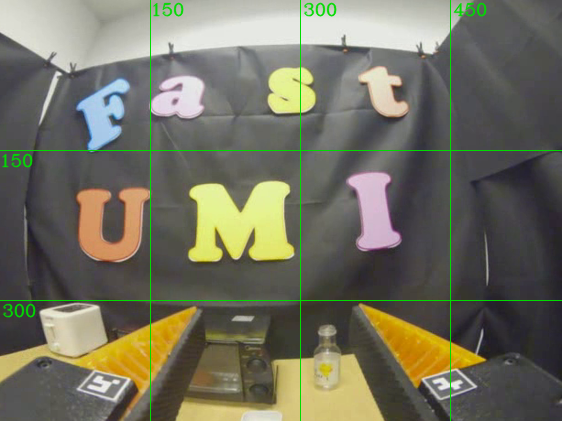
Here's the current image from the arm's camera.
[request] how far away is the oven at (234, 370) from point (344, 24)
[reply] 199.9 centimeters.
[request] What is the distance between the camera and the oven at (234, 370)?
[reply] 51.6 centimeters.
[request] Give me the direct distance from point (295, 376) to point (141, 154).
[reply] 99.1 centimeters.
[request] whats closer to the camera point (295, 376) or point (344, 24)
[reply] Point (295, 376).
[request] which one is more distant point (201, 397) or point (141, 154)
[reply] Point (141, 154).
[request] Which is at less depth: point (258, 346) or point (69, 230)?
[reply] Point (258, 346).
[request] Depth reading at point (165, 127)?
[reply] 103.2 centimeters.
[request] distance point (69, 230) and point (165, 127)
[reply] 58.5 centimeters.
